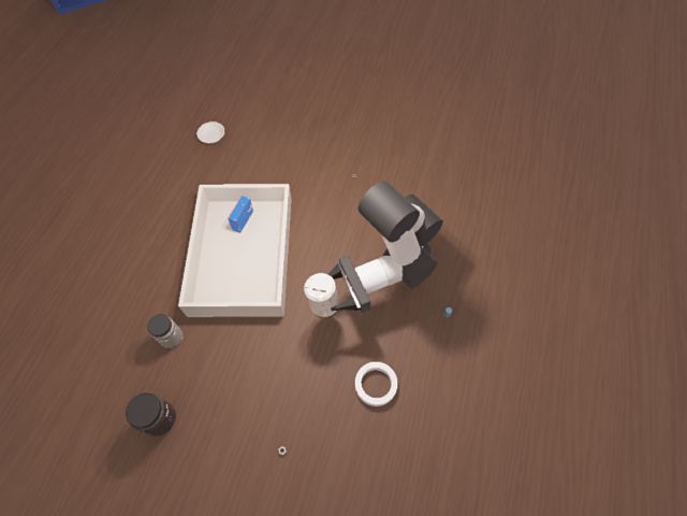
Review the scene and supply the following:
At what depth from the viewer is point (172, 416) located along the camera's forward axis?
45.12 inches

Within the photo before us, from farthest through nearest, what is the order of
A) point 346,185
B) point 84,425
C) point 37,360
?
point 346,185
point 37,360
point 84,425

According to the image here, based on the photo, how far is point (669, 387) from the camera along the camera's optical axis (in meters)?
1.199

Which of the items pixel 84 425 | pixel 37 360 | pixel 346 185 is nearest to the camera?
pixel 84 425

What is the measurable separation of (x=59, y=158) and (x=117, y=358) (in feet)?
2.410

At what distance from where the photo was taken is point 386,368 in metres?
1.204

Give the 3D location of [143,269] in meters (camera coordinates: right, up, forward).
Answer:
(-0.565, -0.032, 1.366)

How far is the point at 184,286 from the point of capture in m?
1.257

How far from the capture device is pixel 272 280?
1344mm

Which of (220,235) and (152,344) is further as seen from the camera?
(220,235)

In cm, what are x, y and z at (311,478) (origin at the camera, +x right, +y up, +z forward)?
(-7.3, -50.5, 110.9)

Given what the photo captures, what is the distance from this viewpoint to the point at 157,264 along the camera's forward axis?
137.2 cm

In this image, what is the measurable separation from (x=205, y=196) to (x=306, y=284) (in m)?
0.511

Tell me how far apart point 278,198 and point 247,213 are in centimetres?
10.6

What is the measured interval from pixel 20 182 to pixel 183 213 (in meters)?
0.540

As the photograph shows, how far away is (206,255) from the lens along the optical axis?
1382mm

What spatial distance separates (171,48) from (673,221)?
178.2 cm

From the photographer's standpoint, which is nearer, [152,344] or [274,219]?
[152,344]

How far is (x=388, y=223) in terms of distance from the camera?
1009 millimetres

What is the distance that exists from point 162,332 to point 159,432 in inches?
9.06

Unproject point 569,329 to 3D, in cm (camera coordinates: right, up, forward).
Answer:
(59.3, -18.7, 127.2)

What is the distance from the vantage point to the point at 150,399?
42.74 inches
